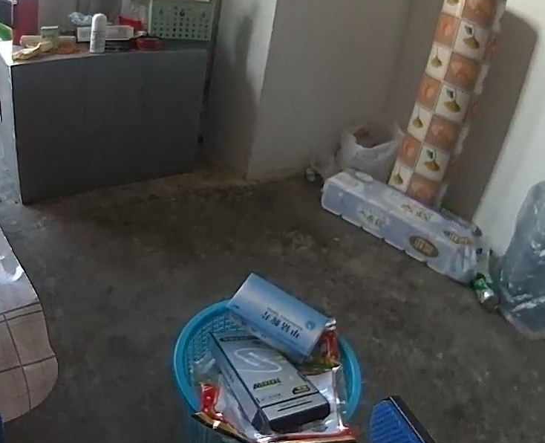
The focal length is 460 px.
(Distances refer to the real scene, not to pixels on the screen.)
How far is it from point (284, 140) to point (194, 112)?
1.013 ft

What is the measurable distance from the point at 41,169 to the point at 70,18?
1.489 feet

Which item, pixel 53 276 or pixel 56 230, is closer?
pixel 53 276

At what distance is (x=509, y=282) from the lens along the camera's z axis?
114.6cm

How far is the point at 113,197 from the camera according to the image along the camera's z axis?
4.018ft

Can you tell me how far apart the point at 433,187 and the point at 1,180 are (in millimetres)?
1323

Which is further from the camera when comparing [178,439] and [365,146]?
[365,146]

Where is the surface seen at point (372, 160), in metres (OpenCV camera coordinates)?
(0.330, -0.204, 1.465)

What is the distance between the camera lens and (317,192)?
4.899ft

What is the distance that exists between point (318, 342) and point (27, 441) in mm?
479

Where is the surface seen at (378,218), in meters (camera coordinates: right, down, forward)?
(0.311, -0.013, 1.311)

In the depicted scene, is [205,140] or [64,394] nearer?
[64,394]

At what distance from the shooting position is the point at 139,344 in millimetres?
807

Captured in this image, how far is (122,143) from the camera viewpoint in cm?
121.5

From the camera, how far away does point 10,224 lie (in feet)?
3.365

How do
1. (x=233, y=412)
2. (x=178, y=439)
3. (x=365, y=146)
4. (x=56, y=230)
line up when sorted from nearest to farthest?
(x=233, y=412)
(x=178, y=439)
(x=56, y=230)
(x=365, y=146)

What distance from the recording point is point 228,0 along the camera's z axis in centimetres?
132.8

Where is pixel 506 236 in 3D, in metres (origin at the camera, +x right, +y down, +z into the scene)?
(0.780, 0.026, 1.372)

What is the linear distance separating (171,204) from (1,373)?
107.1 cm

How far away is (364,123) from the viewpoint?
162.3 centimetres

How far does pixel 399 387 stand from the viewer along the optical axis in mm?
859

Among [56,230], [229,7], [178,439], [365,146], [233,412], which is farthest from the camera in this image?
[365,146]

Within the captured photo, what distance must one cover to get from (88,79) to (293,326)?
0.836 m
